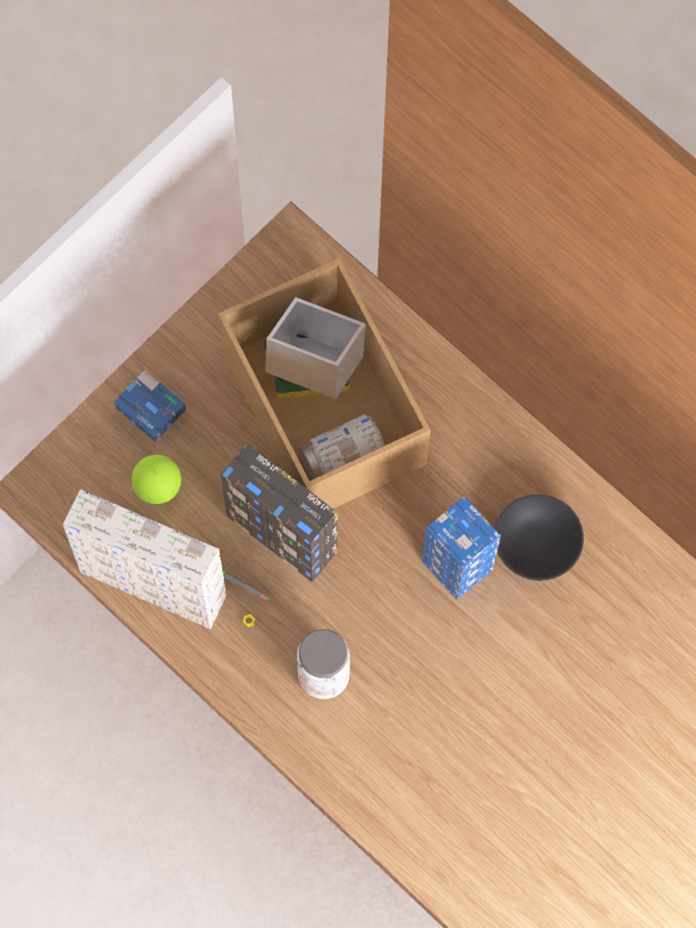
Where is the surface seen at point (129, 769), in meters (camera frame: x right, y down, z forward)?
(-0.399, 0.558, 4.617)

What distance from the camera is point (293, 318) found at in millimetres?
3755

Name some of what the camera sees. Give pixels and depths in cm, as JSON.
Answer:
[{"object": "bin", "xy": [316, 352], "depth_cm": 377.0}, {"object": "pencil", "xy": [245, 585], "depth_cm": 378.5}]

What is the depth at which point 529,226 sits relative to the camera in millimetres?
3971

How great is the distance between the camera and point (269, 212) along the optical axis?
4.945m

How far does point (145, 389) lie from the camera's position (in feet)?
12.651

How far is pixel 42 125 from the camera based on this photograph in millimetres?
4998

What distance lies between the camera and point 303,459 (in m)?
3.817

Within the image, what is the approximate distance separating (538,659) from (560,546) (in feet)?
0.581

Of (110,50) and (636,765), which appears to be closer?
(636,765)

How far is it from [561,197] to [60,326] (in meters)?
0.814

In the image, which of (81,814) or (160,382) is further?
(81,814)

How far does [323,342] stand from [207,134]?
15.05 inches

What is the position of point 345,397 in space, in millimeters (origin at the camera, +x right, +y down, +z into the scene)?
(-3, -102, 3880)

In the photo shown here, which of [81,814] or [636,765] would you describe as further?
[81,814]

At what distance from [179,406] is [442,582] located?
18.95 inches

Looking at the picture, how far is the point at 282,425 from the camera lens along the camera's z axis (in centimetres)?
386.6

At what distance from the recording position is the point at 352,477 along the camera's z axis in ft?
12.210
